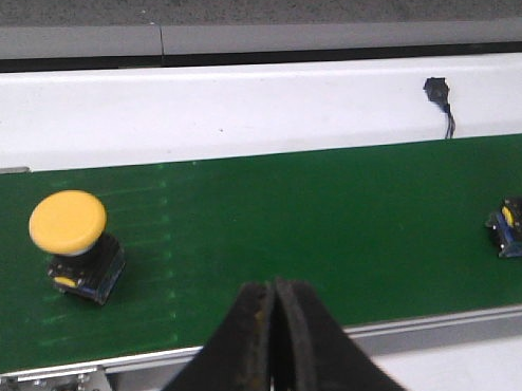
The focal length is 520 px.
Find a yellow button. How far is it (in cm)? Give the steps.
Position in the image: (67, 221)
Endpoints: (67, 190), (67, 254)
Apparent size = 254 - 190 = 64 px
Real size ≈ 3.7 cm
Distance from the camera = focal length · real size / apparent size = 520 · 3.7 / 64 = 30.1 cm
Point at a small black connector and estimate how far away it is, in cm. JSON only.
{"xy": [435, 88], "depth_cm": 54.5}
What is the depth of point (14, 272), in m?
0.332
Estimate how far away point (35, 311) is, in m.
0.318
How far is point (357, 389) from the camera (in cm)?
7.3
